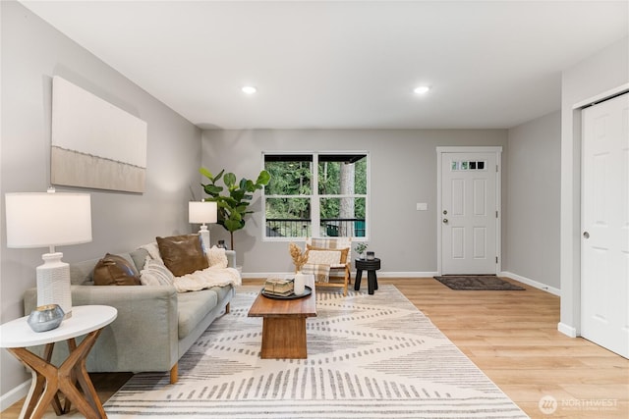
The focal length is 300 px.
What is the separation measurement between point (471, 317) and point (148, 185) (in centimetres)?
381

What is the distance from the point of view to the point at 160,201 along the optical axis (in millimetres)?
3684

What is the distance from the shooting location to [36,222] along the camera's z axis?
155 centimetres

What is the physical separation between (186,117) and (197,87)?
1.22 m

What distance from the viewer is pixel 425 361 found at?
231cm

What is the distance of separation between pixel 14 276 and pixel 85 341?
73 centimetres

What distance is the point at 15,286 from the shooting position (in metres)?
1.84

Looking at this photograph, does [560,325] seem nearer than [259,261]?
Yes

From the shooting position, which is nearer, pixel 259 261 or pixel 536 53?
pixel 536 53

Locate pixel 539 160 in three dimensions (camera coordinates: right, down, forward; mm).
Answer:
(3259, -713, 4406)

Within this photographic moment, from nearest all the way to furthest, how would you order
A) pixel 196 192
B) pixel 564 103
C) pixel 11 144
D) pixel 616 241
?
pixel 11 144 < pixel 616 241 < pixel 564 103 < pixel 196 192

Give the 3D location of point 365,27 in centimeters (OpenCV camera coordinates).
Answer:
(36, -129, 216)

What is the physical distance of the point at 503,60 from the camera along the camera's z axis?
2674 mm

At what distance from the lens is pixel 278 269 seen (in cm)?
504

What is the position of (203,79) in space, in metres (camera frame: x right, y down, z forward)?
(-1.10, -1.29, 3.02)

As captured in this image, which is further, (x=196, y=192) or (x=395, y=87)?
(x=196, y=192)

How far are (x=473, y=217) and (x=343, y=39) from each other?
396 cm

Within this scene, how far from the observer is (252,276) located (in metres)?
5.02

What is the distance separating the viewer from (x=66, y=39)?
225 cm

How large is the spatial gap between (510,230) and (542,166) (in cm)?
119

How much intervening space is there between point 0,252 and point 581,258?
434 cm

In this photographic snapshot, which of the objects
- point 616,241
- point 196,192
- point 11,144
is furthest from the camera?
point 196,192

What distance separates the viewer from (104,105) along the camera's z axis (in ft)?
8.50
